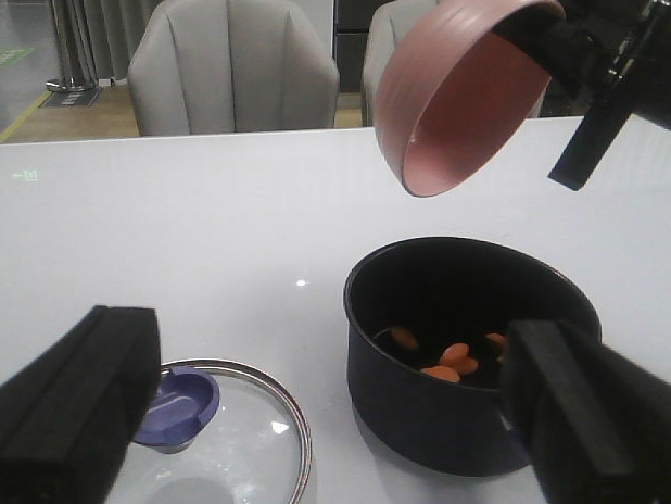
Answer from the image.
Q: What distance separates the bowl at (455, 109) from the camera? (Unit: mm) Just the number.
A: 362
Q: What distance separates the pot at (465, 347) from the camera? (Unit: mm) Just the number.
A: 440
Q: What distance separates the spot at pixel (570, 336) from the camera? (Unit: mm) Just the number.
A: 94
